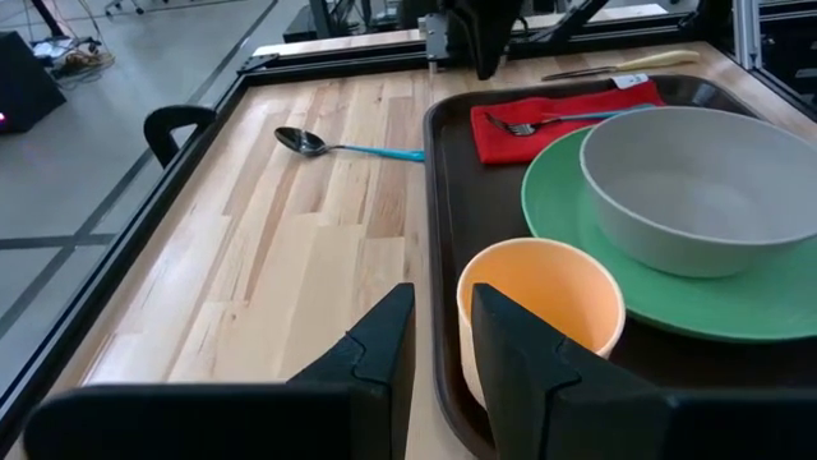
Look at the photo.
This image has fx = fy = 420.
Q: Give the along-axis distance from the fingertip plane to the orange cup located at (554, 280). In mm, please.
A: In the gripper's forward direction, the gap from the tips to the orange cup located at (554, 280) measures 138 millimeters.
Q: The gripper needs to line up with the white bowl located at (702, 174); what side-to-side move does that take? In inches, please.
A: The horizontal offset in the image from the tool tip to the white bowl located at (702, 174) is 10 inches right.
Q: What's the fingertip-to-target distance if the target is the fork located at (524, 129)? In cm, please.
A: Measured at the fingertips, my distance to the fork located at (524, 129) is 42 centimeters.
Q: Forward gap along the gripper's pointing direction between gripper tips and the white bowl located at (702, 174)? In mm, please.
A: The forward distance from the fingertips along the approach axis to the white bowl located at (702, 174) is 275 millimeters.
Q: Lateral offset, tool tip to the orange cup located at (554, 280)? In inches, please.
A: Compared with the fingertips, the orange cup located at (554, 280) sits off to the side by 3 inches right.
